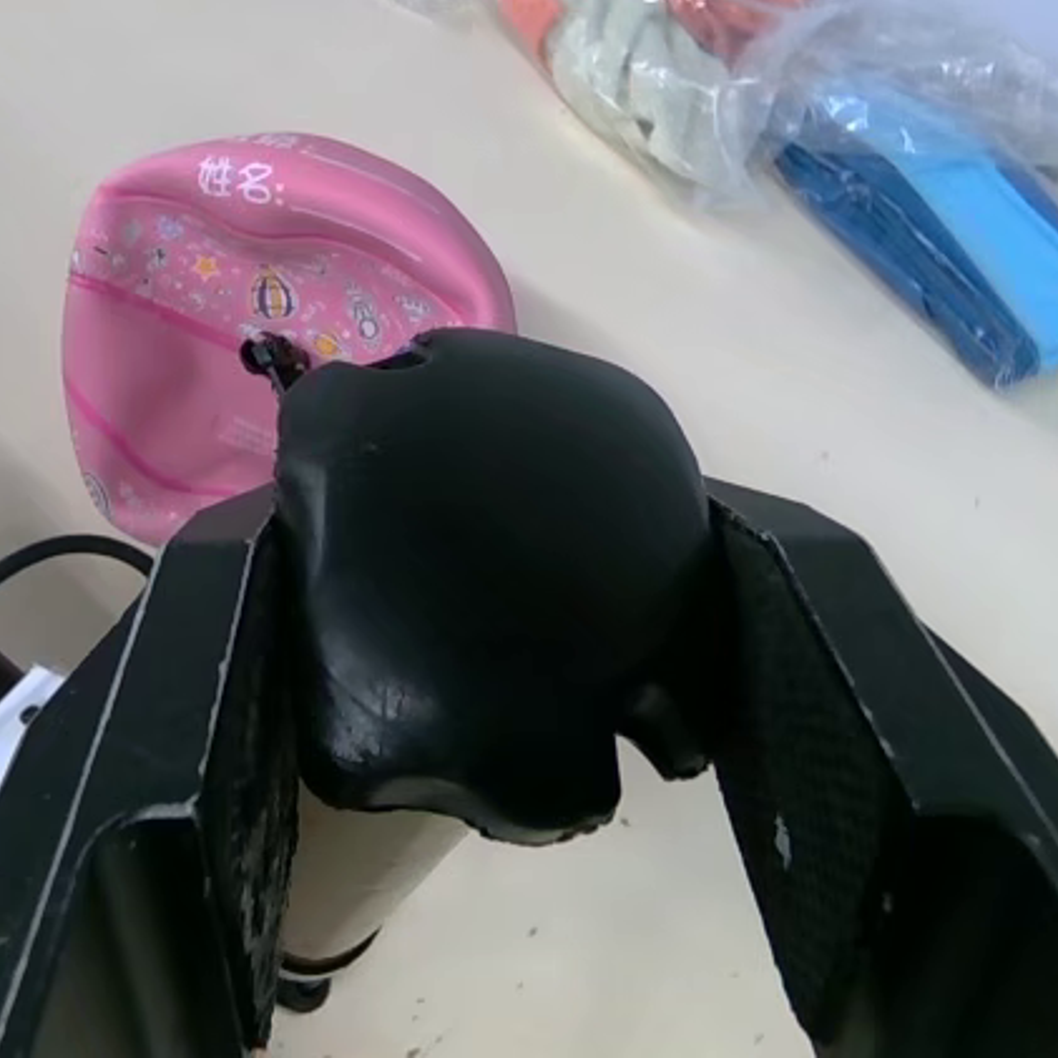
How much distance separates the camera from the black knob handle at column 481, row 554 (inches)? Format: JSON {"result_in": 3.0}
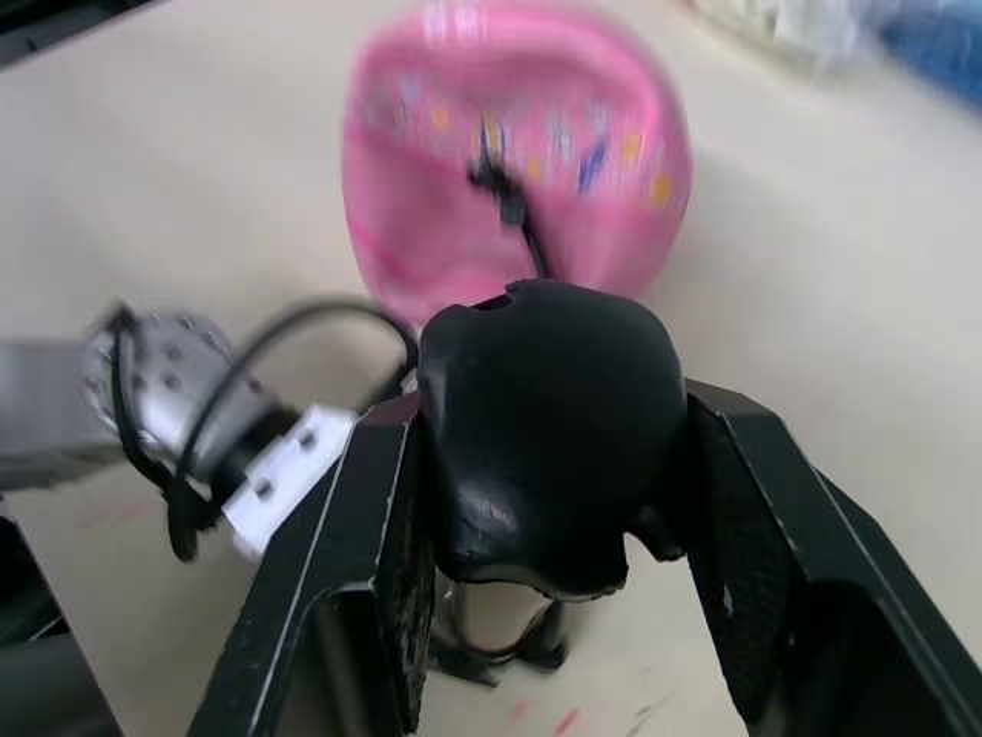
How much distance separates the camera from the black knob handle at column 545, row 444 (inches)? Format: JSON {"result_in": 2.9}
